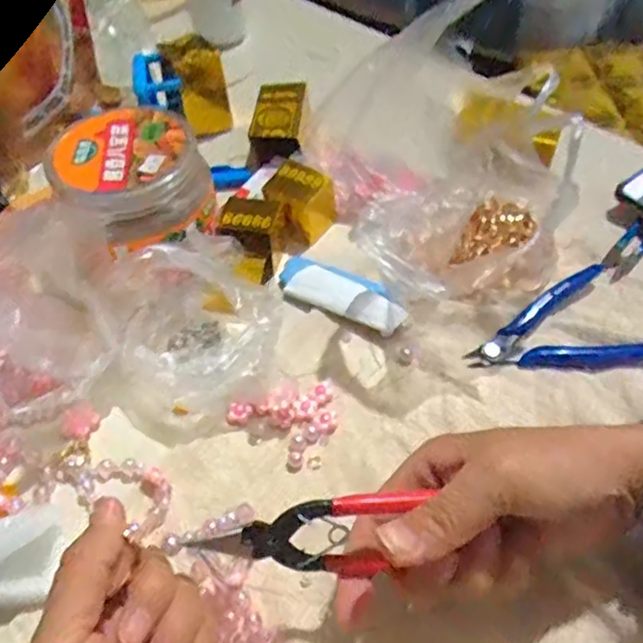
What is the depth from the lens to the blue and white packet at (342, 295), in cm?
45.5
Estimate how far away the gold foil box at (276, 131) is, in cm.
56.4
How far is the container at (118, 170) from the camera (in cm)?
43.7
